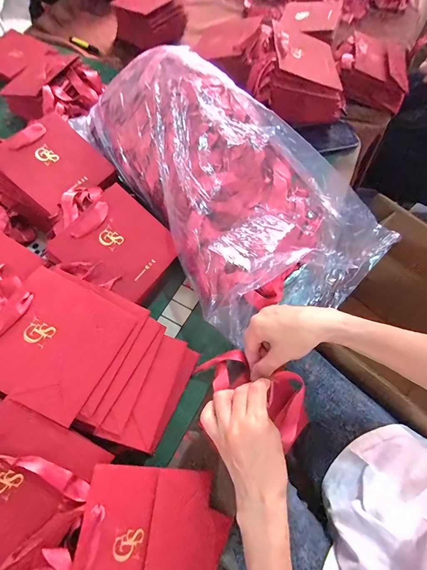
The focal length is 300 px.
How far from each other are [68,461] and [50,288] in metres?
0.198

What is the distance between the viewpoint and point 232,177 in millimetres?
450

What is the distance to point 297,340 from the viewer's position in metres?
0.352

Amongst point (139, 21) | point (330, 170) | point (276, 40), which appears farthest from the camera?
point (139, 21)

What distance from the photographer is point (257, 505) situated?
0.966 ft

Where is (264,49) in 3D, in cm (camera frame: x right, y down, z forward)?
(9.9, -45.9, 59.1)

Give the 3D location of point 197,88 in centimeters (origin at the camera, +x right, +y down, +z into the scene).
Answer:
(-2.5, -30.1, 46.6)

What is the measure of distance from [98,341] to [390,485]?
448 millimetres

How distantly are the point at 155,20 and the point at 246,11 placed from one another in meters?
0.302

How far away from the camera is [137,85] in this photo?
0.498 m

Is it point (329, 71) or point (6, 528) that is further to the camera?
point (329, 71)

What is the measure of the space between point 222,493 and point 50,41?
1.059 metres

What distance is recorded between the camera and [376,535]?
0.379m

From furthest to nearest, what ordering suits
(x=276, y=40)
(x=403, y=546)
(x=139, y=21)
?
(x=139, y=21)
(x=276, y=40)
(x=403, y=546)

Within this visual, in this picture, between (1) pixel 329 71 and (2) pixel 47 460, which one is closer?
(2) pixel 47 460

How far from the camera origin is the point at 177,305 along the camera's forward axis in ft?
1.592

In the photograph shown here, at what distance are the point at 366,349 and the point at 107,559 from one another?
35.4cm

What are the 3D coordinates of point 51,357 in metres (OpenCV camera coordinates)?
(-0.187, 0.083, 0.350)

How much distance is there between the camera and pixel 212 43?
705 millimetres

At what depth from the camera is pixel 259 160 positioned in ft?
1.605

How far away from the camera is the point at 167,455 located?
0.377 meters

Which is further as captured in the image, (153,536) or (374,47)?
(374,47)

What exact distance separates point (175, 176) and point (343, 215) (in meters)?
0.277
